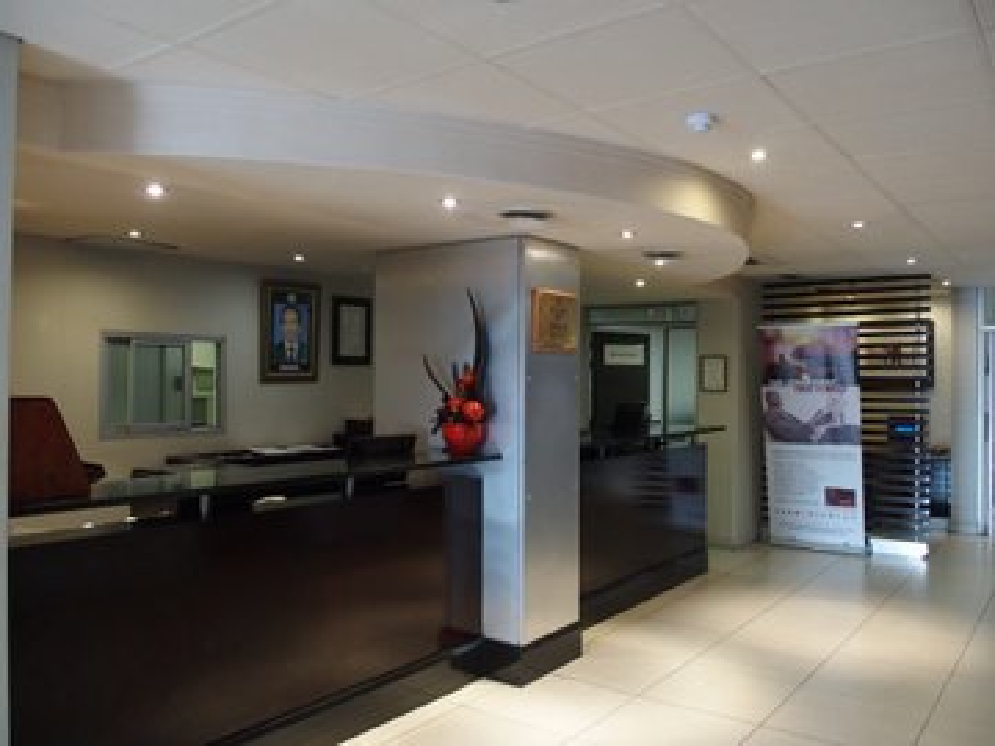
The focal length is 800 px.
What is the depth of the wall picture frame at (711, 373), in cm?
777.3
